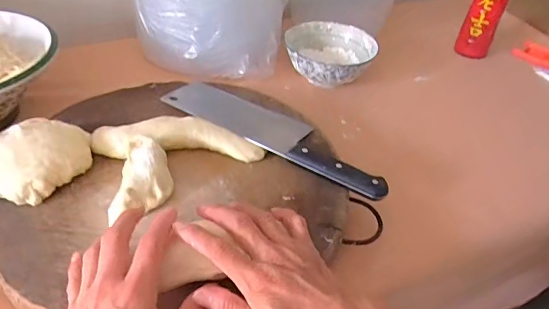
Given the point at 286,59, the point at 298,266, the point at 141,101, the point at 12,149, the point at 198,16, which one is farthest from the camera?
the point at 286,59

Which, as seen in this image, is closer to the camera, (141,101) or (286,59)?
(141,101)

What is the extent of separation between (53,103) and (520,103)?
2.764 feet

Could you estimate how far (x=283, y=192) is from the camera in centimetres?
43.4

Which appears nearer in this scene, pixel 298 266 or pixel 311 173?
pixel 298 266

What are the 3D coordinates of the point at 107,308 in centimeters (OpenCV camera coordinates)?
(-11.2, 10.3, 27.6)

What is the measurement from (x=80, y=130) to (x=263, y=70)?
314 mm

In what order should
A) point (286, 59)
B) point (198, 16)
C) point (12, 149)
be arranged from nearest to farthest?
point (12, 149)
point (198, 16)
point (286, 59)

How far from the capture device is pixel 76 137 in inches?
17.17

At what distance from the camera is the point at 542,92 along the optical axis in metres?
0.78

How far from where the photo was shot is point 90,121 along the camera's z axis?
49.1 cm

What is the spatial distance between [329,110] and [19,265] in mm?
434

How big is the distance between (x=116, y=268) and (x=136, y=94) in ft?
1.03

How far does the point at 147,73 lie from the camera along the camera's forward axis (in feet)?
2.17

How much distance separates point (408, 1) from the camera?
4.573 feet

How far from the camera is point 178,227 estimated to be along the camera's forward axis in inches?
12.75

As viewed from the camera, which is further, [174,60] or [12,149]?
[174,60]

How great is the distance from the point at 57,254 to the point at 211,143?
186 millimetres

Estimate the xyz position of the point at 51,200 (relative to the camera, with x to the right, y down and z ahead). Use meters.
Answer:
(-0.216, 0.045, 0.399)

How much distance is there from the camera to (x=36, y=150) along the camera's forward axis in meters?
0.40

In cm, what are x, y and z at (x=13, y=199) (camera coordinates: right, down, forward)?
(-24.1, 4.1, 38.1)

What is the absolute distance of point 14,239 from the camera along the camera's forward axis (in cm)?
36.0

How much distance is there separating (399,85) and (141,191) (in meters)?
0.89
